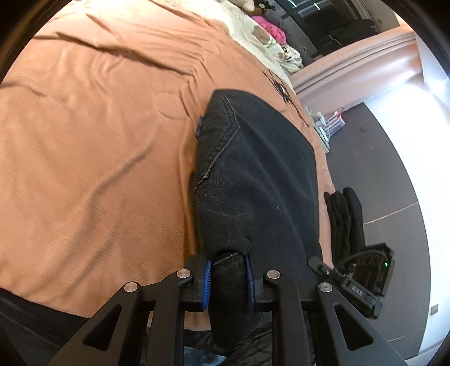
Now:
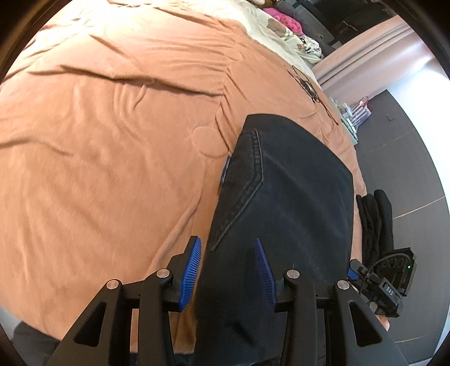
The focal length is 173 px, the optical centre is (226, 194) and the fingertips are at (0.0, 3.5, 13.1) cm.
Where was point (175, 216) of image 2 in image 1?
[120, 156]
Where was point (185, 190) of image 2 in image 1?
[136, 137]
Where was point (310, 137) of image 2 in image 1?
[273, 111]
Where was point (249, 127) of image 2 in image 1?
[218, 96]
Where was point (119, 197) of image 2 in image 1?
[74, 132]
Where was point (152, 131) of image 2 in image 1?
[118, 88]
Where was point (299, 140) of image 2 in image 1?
[264, 111]
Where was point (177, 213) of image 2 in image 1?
[123, 154]
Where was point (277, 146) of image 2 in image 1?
[245, 111]
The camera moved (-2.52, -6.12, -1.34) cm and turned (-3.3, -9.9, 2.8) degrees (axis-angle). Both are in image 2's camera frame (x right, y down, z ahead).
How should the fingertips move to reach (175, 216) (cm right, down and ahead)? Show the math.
In image 1: (120, 156)
Lens distortion: too large to triangulate
Depth by eye: about 16.5 cm
Right of the camera: about -5.0 cm
Down from the camera: about 2.2 cm
From the fingertips = (right, down, depth) - fingertips = (-5.0, 2.2, 16.5) - (0.0, 3.5, 13.1) = (-5.0, -1.3, 3.4) cm
If I closed now, would that point be between the fingertips? no
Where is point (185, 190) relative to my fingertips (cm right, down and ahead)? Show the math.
In image 1: (136, 137)
Lens distortion: too large to triangulate
Depth by eye: about 18.0 cm
Right of the camera = (x - centre x) * depth / focal length = (185 - 226) * 18.0 / 173 = -4.3 cm
Down from the camera = (y - centre y) * depth / focal length = (190 - 194) * 18.0 / 173 = -0.4 cm
From the fingertips = (right, down, depth) - fingertips = (-4.3, -0.4, 18.0) - (0.0, 3.5, 13.1) = (-4.3, -3.9, 4.9) cm
If I closed now, would that point be between the fingertips? no
